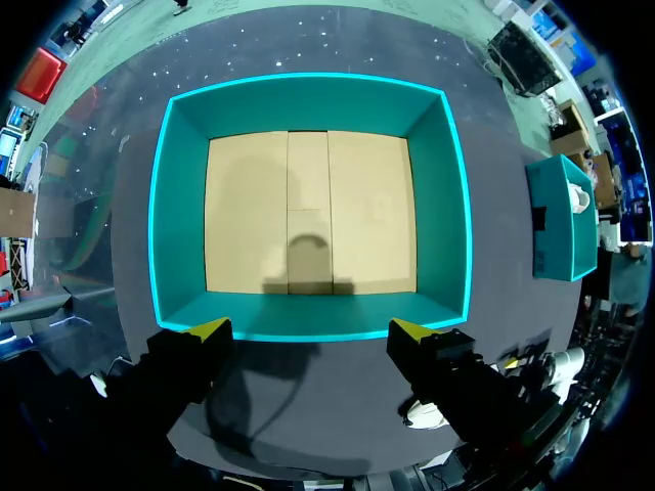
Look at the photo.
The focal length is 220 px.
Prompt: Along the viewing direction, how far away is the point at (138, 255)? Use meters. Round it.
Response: About 0.33 m

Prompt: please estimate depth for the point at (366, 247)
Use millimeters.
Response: About 337 mm

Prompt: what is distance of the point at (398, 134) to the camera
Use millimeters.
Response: About 328 mm

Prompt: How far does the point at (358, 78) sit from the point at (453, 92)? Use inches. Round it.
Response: About 13 in

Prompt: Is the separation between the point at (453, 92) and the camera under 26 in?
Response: Yes

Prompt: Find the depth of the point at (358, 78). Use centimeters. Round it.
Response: About 20 cm

